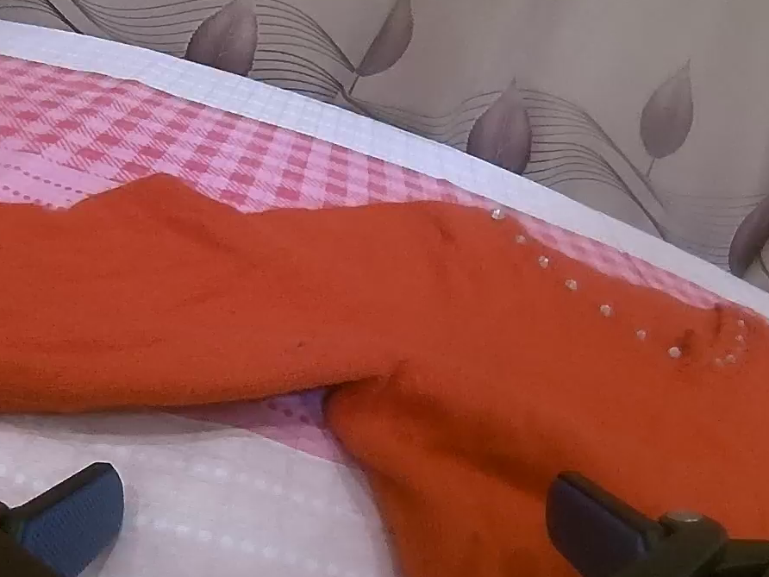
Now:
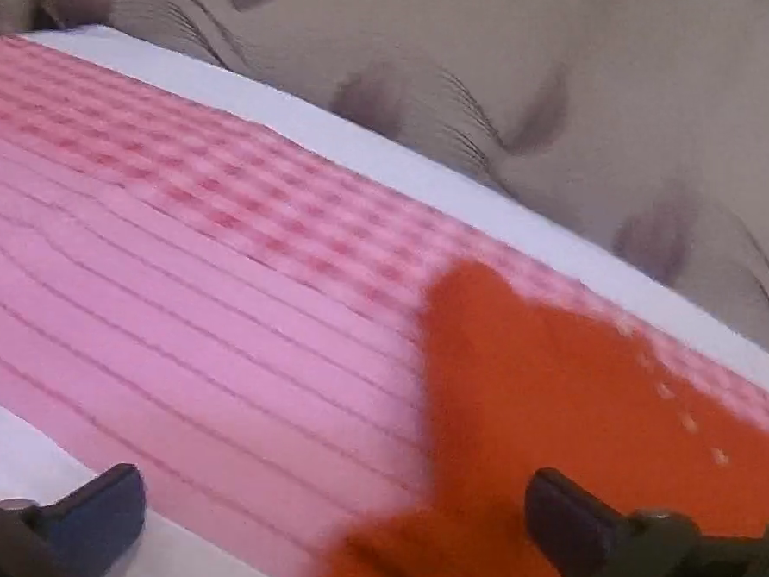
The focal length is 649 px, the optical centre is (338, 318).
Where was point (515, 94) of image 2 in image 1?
[362, 21]
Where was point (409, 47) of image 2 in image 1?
out of view
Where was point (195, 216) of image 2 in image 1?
[106, 169]
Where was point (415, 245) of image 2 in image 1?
[300, 166]
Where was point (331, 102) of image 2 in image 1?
[187, 51]
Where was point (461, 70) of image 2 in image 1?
[309, 5]
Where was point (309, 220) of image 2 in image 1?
[204, 158]
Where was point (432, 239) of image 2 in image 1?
[312, 160]
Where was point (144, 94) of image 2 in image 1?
[16, 67]
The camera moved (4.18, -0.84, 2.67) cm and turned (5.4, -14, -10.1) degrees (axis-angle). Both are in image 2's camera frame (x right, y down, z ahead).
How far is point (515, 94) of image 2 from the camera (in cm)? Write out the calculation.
Same point in image 1: (362, 21)
Lens distortion: too large to triangulate
Depth by eye ≈ 45.0 cm
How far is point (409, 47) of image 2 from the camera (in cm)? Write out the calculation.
Same point in image 1: out of view, so can't triangulate
Depth by eye ≈ 47.1 cm
